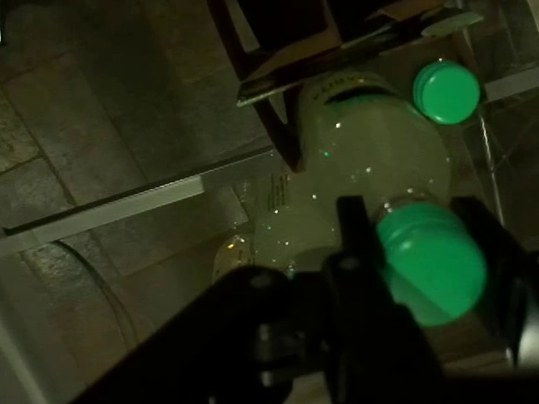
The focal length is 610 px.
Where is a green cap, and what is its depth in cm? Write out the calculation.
Pixel: (434, 273)
Edges: (403, 206), (458, 316)
Size in the image = √((458 - 403)² + (316 - 206)²) = 123 px
True size ≈ 2.8 cm
Distance = focal length × true size / size in the image = 610 × 2.8 / 123 = 13.9 cm
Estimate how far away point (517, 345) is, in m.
0.127
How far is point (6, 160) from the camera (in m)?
1.227
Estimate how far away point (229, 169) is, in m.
0.461
